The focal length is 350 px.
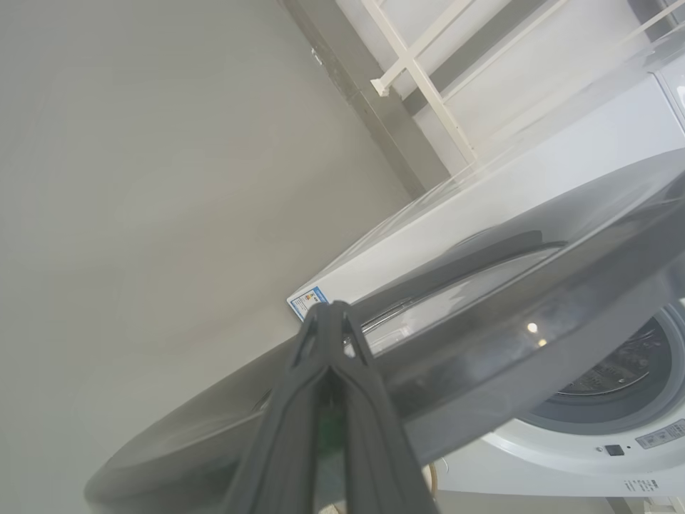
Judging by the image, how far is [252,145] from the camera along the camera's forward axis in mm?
850

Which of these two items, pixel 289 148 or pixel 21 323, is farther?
pixel 289 148

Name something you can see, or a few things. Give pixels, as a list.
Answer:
- white railing (416, 72)
- door (527, 286)

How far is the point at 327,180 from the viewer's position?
3.101 feet

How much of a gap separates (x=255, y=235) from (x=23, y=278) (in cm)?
39.7

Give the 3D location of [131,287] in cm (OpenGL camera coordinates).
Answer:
(-35.0, -5.1, -57.5)

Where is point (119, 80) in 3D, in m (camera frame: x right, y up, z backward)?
(-0.461, 0.366, -0.694)

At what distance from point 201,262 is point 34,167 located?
30.8cm

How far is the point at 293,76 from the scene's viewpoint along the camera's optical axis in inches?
39.93

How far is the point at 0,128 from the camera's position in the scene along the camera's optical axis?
537 millimetres

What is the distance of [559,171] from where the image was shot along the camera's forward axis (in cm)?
38.5

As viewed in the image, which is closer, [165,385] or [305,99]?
[165,385]

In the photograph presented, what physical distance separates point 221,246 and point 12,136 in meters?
0.385

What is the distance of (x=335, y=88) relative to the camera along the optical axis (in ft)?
3.584

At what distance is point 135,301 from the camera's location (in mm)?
570

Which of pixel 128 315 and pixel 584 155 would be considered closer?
pixel 584 155

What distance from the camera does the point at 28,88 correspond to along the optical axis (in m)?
0.586

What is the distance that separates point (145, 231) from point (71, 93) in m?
0.309
